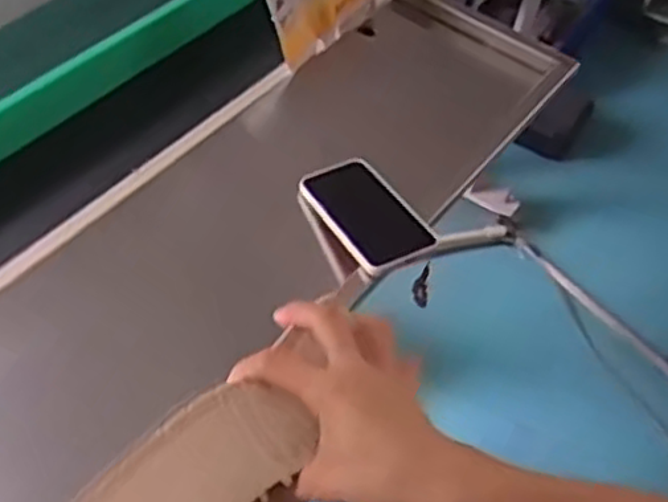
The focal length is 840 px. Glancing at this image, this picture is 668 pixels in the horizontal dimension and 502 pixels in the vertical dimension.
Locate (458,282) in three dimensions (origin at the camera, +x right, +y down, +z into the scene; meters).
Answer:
(0.272, 0.069, 1.883)

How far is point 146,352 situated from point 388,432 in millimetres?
951

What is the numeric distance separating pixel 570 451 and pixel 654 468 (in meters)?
0.17

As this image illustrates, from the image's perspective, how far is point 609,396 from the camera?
6.040 ft

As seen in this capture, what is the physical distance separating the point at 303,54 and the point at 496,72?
0.26 meters

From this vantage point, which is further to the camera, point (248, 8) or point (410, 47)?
point (410, 47)

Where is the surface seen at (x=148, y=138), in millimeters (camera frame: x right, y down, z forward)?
(-209, -127, 939)

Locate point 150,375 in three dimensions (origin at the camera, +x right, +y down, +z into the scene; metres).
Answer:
(-0.305, 0.206, 1.385)

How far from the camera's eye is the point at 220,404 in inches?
20.36

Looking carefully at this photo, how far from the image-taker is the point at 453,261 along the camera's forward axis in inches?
76.70

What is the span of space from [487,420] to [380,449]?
136.3 centimetres

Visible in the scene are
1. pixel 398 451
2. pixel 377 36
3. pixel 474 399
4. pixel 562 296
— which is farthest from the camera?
pixel 562 296

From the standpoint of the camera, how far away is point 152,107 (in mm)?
928

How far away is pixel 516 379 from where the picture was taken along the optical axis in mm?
1829

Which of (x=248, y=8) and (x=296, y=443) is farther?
(x=248, y=8)

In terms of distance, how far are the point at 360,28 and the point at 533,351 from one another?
40.02 inches

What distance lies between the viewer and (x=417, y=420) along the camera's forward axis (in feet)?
1.66

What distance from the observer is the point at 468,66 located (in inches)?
43.35

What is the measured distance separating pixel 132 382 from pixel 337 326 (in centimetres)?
91.6

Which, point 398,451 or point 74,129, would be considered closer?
point 398,451

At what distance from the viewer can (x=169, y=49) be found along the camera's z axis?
0.90 meters

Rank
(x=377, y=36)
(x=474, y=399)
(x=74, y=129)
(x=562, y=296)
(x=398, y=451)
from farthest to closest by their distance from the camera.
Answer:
1. (x=562, y=296)
2. (x=474, y=399)
3. (x=377, y=36)
4. (x=74, y=129)
5. (x=398, y=451)

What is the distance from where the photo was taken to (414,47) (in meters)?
1.11
